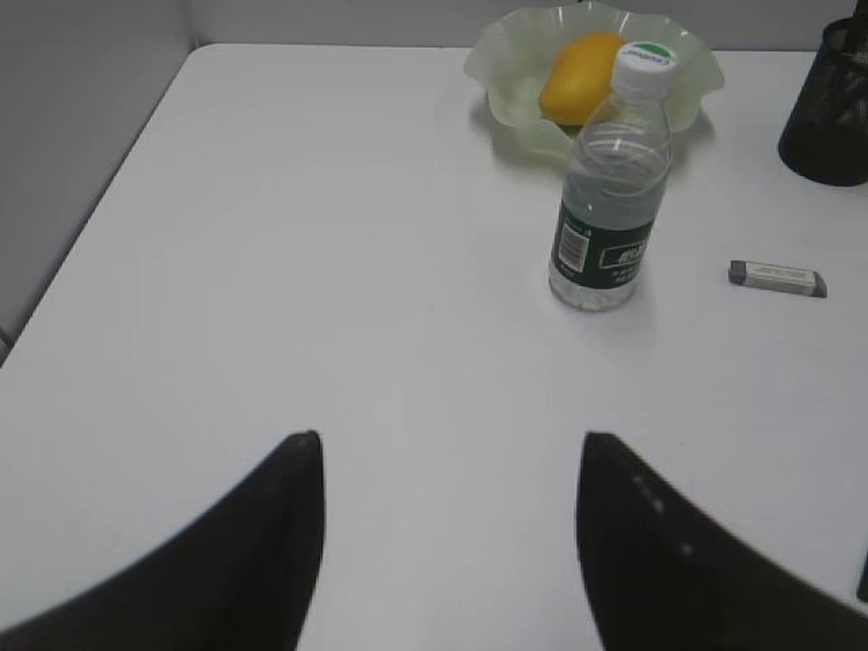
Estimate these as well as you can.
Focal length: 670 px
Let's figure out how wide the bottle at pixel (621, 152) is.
55 millimeters
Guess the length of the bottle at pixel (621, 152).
170 millimeters
